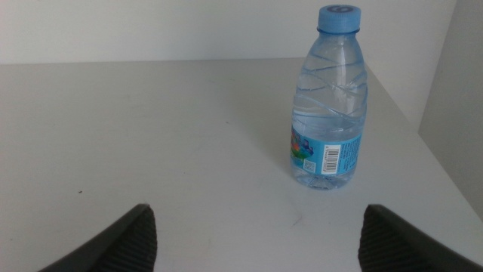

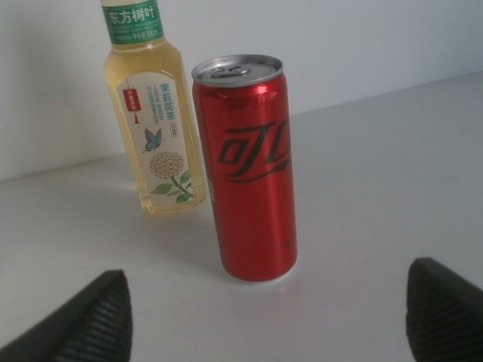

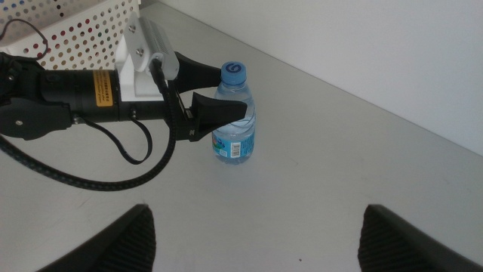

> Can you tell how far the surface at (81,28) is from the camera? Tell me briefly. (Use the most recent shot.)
Close to 55.1 cm.
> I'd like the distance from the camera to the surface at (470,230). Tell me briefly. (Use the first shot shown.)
Depth: 30.2 cm.
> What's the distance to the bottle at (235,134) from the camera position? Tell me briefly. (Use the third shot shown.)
Depth: 46.6 cm.
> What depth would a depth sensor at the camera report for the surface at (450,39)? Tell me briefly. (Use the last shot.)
Around 48.8 cm.
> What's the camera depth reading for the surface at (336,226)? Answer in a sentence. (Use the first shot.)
The camera is 30.9 cm from the surface at (336,226).
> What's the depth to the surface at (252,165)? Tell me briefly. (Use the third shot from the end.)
Looks like 38.0 cm.
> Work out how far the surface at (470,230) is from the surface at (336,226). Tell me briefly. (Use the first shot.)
Straight line: 11.7 cm.
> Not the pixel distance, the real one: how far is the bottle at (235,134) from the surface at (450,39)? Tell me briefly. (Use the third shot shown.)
roughly 33.5 cm
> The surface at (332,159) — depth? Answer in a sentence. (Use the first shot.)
It's about 31.3 cm away.
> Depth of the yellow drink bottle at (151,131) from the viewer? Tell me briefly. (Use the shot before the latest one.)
36.7 cm from the camera.
